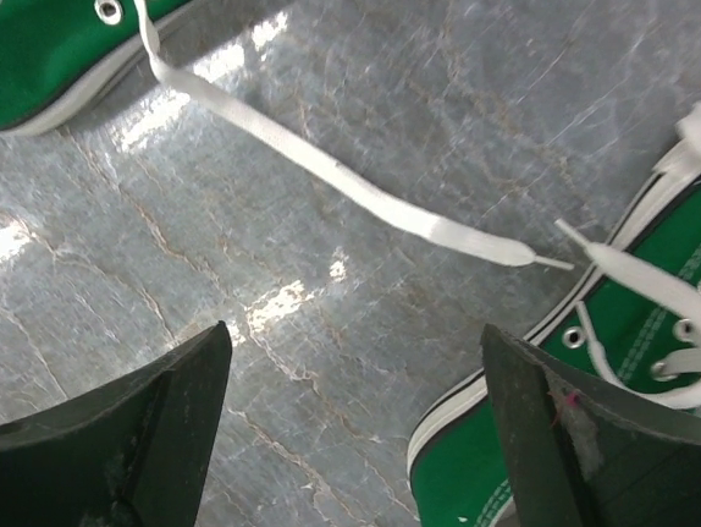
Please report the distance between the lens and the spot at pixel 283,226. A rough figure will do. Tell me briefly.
Somewhere near 22cm.
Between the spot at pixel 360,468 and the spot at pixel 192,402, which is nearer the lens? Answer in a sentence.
The spot at pixel 192,402 is the nearer one.
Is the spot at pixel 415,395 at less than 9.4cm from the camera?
No.
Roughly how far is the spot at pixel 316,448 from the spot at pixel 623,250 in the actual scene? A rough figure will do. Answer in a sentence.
I get 17cm.
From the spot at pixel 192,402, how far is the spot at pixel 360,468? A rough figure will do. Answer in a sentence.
My estimate is 15cm.
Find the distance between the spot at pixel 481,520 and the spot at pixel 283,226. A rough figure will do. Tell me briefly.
Close to 14cm.
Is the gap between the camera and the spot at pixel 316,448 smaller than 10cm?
No.
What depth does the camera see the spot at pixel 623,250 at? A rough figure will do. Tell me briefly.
Depth: 18cm.
